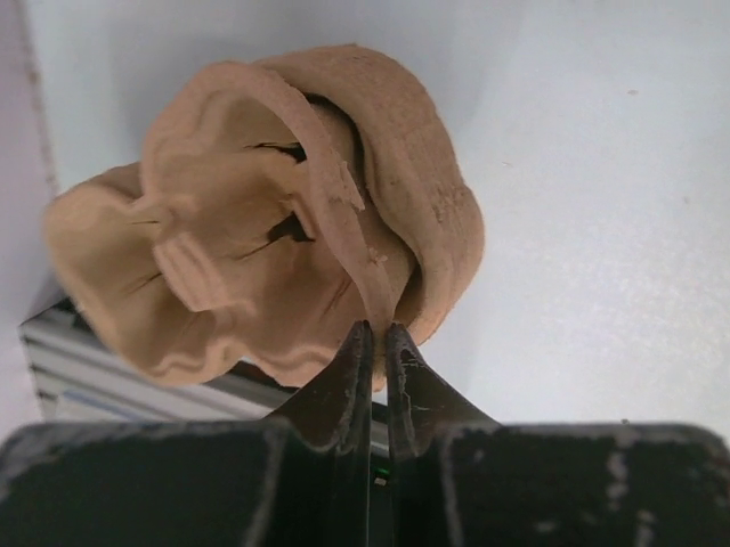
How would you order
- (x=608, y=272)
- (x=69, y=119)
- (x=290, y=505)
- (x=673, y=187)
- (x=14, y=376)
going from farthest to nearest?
(x=14, y=376), (x=69, y=119), (x=608, y=272), (x=673, y=187), (x=290, y=505)

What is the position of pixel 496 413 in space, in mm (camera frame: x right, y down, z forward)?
(83, 88, 304)

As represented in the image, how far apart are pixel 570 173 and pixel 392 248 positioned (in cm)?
13.3

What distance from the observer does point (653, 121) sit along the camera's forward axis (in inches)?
8.25

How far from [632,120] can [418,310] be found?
5.77 inches

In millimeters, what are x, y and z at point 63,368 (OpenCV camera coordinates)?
(-251, 79, 415)

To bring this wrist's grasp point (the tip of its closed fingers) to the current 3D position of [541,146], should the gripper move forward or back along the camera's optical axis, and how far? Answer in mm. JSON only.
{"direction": "forward", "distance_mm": 79}

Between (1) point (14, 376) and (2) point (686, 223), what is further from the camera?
(1) point (14, 376)

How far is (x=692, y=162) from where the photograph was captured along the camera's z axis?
211 mm

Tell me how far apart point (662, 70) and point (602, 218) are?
6.8 cm

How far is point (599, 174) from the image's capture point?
0.226m

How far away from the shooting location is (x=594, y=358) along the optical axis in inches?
10.50

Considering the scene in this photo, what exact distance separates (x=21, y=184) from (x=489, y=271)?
13.56 inches

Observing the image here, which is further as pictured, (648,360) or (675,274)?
(648,360)

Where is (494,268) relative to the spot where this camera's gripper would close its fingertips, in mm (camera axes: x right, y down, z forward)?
(65, -21, 113)

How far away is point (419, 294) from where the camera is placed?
0.475 ft

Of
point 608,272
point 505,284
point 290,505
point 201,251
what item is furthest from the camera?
point 505,284

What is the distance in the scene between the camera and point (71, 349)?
0.402 metres

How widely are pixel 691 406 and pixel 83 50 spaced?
1.292ft

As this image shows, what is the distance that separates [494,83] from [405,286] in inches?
5.08

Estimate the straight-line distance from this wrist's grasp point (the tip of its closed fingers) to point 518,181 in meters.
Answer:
0.131

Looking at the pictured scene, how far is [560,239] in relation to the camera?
0.802 feet

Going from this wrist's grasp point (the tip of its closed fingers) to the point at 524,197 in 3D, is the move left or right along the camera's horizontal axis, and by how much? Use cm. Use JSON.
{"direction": "right", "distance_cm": 7.5}

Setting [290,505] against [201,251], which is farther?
[201,251]

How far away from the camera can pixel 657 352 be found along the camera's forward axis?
254 millimetres

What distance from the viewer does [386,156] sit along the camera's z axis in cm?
13.5

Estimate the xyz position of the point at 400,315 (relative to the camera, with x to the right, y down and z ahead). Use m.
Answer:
(0.011, 0.012, 0.146)
